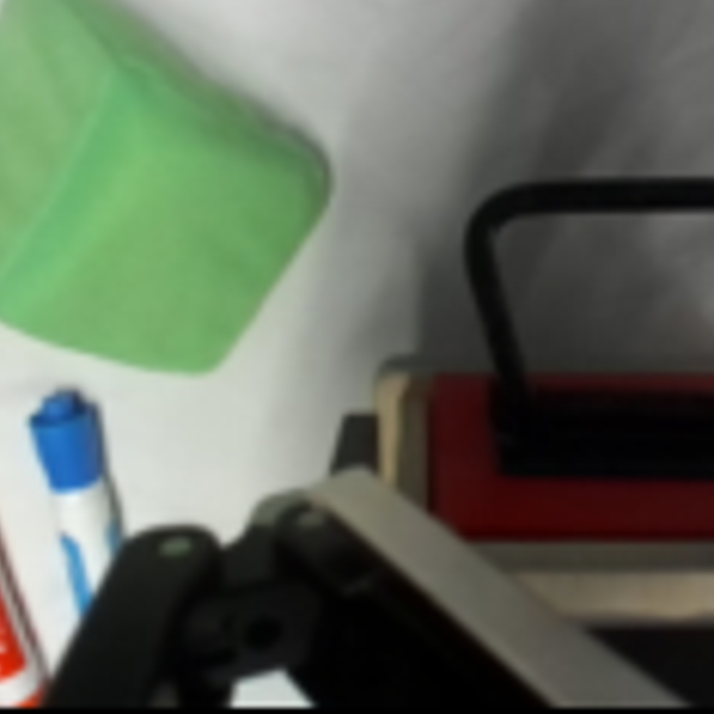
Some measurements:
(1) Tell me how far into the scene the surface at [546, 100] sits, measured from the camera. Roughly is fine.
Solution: Somewhere near 207 millimeters.
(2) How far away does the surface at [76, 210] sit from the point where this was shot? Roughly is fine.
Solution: Approximately 183 millimeters.
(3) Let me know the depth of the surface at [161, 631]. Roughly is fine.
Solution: 90 millimeters.
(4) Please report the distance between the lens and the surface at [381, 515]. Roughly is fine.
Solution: Maybe 104 millimeters.
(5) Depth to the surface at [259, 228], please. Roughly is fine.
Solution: 203 millimeters or so.
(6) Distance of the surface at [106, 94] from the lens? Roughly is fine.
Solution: Around 176 millimeters.
